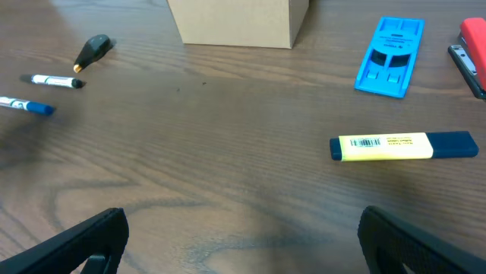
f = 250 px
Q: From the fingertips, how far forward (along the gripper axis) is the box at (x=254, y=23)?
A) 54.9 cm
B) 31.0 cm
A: B) 31.0 cm
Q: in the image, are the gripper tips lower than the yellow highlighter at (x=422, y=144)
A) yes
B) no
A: A) yes
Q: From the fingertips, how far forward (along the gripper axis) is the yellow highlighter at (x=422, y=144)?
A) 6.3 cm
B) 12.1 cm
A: B) 12.1 cm
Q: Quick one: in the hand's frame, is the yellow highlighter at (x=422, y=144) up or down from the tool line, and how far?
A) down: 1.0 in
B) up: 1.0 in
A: A) down: 1.0 in
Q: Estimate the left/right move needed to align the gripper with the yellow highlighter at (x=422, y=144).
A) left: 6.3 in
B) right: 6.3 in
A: B) right: 6.3 in
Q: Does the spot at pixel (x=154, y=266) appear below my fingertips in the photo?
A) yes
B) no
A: A) yes
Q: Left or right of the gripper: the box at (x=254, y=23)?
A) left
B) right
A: B) right
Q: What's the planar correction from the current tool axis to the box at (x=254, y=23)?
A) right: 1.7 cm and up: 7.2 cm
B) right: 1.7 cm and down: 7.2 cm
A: A) right: 1.7 cm and up: 7.2 cm
